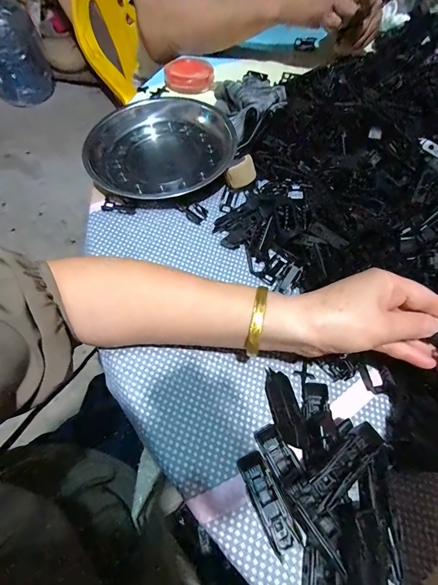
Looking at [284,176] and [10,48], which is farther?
[10,48]

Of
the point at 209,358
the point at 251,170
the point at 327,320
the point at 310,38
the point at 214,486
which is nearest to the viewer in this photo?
the point at 327,320

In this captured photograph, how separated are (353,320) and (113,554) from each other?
353 millimetres

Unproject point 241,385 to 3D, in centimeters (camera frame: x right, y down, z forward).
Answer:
(2.0, 8.3, 29.1)

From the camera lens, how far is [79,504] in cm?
37.1

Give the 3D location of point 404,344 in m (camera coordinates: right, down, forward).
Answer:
(0.141, 0.040, 0.250)

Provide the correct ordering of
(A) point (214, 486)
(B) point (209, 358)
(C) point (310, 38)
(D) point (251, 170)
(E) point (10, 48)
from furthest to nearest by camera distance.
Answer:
(E) point (10, 48), (C) point (310, 38), (D) point (251, 170), (B) point (209, 358), (A) point (214, 486)

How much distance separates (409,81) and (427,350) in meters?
0.377

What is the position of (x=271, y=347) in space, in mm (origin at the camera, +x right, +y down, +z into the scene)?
(38, 40, 240)

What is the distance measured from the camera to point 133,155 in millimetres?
442

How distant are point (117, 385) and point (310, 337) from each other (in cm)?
17.0

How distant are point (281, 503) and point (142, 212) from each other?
319mm

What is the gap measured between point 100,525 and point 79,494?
0.042 m

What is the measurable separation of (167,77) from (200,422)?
529 mm

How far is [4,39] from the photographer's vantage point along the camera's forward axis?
1703mm

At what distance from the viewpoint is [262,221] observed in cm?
36.4

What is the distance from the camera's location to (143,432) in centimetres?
26.8

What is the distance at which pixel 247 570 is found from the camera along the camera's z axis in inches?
8.91

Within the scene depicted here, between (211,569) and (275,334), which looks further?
(211,569)

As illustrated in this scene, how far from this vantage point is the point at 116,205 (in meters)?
0.389

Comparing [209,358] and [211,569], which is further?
[211,569]

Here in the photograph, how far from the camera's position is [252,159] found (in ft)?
1.338

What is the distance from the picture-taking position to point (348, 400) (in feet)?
0.954
